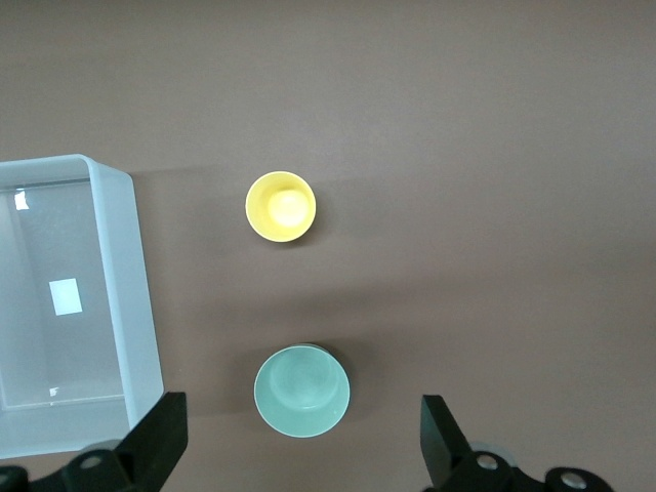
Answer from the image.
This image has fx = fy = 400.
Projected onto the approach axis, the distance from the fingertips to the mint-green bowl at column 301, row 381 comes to 350 millimetres.
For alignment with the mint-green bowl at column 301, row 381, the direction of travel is left.
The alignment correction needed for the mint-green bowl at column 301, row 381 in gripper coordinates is 29 millimetres to the left and 143 millimetres down.
